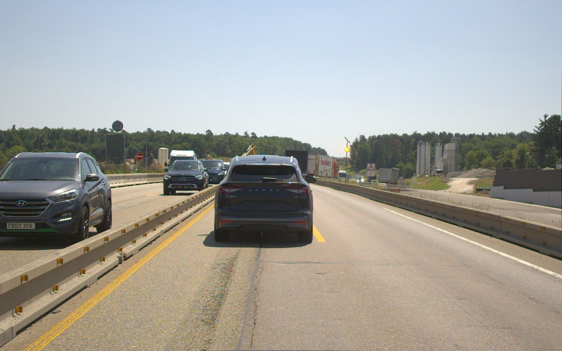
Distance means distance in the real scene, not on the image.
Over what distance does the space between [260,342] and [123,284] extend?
4221mm

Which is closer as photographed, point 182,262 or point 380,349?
point 380,349

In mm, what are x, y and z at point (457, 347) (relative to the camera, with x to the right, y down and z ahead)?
(1479, 1448, 8330)

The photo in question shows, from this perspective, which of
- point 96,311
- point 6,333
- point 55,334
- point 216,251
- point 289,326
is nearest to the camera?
point 6,333

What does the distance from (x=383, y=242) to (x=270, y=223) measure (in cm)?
301

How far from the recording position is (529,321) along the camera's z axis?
32.1ft

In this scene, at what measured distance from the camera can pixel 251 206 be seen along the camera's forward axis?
17.1 meters

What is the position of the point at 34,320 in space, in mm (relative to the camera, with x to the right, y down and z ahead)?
(-2153, 1295, 8814)

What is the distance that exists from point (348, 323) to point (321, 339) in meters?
0.93

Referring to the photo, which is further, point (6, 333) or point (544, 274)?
point (544, 274)

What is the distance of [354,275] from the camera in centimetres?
1355

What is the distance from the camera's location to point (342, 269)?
1416 cm

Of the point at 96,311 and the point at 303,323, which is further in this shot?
the point at 96,311

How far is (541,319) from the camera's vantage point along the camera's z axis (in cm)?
992

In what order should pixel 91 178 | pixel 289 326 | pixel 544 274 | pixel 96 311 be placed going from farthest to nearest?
pixel 91 178, pixel 544 274, pixel 96 311, pixel 289 326

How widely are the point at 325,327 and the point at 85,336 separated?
220 cm

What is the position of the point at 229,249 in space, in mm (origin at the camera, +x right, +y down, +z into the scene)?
(-848, 1305, 17080)

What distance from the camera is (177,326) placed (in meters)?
9.11

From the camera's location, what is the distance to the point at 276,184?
1705 centimetres

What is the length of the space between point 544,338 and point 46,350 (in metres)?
4.24

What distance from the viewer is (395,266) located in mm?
15079

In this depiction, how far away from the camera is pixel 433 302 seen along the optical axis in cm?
1109

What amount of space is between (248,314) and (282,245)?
793 cm
